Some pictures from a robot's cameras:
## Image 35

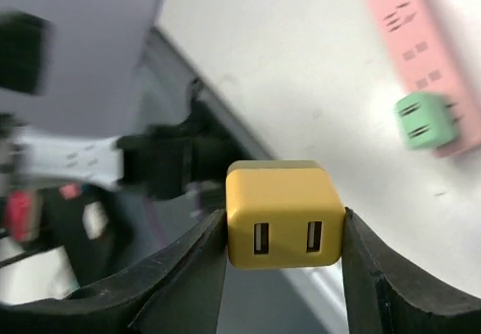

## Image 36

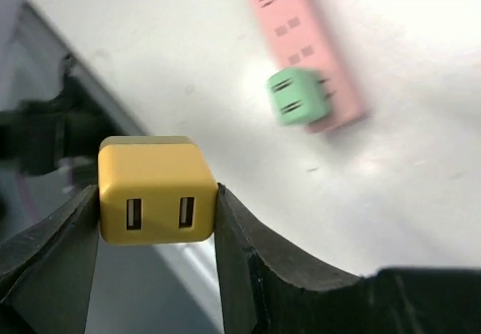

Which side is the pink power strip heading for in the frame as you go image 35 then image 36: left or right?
Left

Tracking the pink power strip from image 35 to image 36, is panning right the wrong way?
Yes

